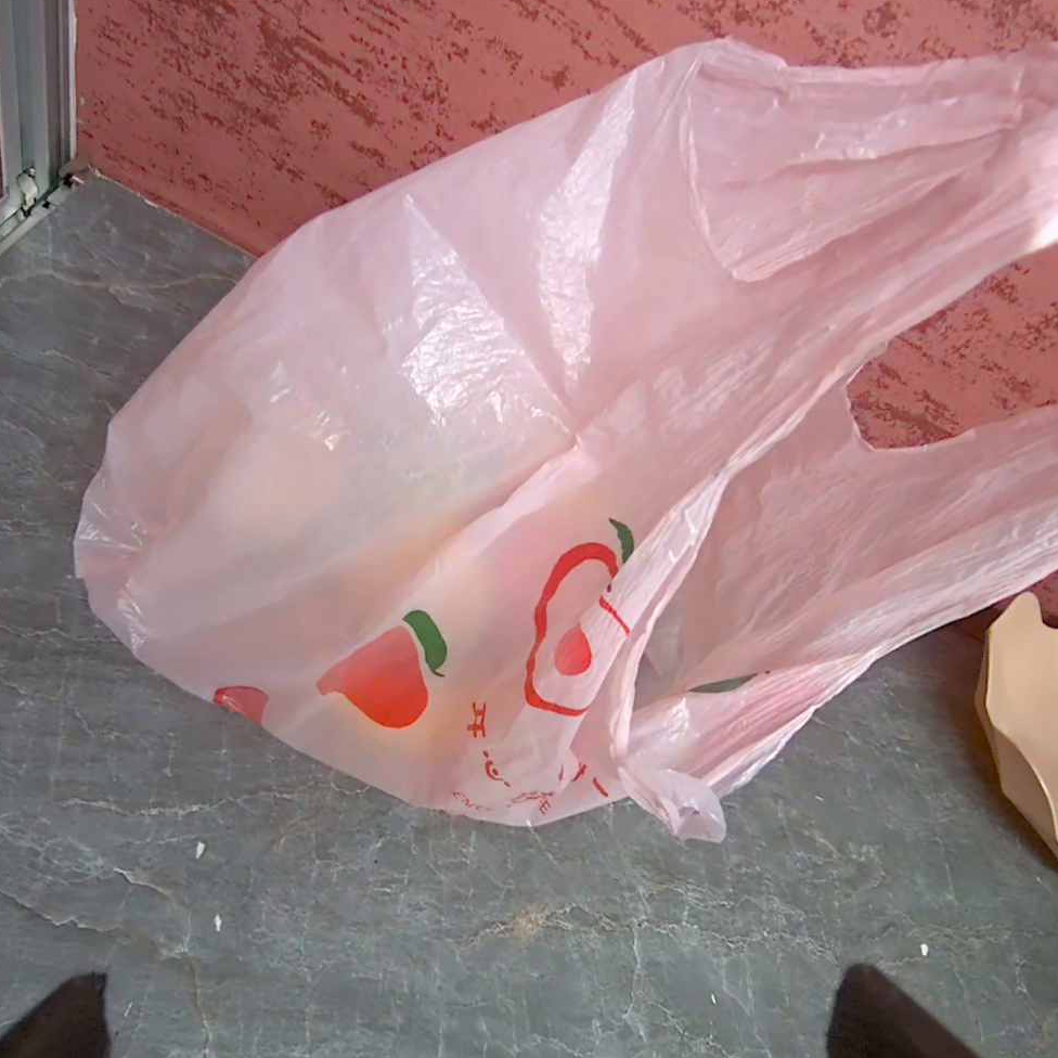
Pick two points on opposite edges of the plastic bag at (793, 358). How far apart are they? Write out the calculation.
Real size ≈ 17.5 cm
Endpoints: (597, 91), (978, 609)
Size in pixels = √((978 - 597)² + (609 - 91)²) = 643 px
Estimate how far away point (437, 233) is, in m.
0.230
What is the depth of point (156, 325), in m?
0.450
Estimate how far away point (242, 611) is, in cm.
29.6
